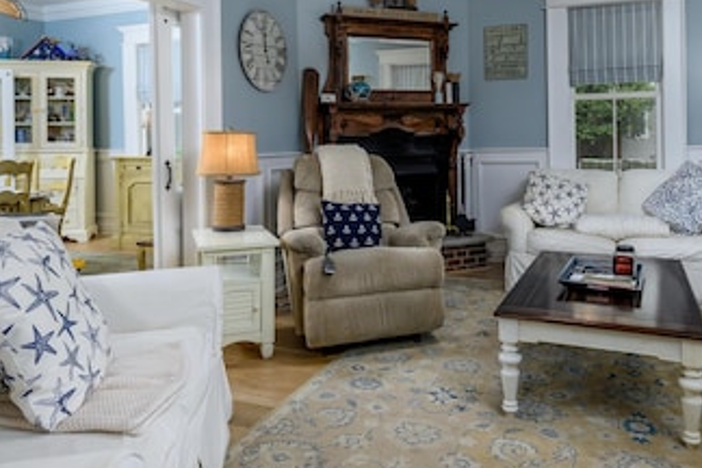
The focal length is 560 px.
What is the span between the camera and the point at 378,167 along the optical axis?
389cm

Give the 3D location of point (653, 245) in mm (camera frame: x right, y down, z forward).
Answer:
(1948, 67, 3454)

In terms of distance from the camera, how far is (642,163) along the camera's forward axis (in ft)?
14.4

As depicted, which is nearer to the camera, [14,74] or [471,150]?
[471,150]

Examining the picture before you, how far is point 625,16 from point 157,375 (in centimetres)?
431

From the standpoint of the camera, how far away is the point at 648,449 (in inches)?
81.3

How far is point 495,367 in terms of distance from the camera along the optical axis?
9.27 ft

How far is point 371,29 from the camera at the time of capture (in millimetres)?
4438

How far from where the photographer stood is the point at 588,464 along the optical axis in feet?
6.59

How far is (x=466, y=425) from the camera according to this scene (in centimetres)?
231

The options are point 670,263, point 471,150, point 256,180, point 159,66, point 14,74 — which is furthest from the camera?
point 14,74

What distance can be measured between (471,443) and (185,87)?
2664mm

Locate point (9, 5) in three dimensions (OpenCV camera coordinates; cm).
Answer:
(-227, -157, 389)

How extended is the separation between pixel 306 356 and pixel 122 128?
457cm

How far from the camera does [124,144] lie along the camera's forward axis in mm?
6606

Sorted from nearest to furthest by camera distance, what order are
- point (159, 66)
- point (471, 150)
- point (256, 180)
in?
point (159, 66), point (256, 180), point (471, 150)

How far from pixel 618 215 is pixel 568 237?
56cm

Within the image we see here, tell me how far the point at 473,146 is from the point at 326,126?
1.42 m

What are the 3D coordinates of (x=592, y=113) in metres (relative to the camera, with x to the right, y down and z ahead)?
(2.10, -1.04, 4.53)

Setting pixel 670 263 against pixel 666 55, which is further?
pixel 666 55

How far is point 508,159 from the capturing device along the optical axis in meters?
4.85

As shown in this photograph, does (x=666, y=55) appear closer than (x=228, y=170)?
No

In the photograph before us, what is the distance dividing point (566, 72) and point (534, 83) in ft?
0.96
